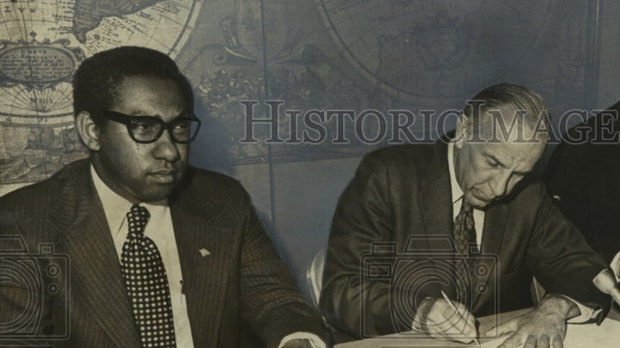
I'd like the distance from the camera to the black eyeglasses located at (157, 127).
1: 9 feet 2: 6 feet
2
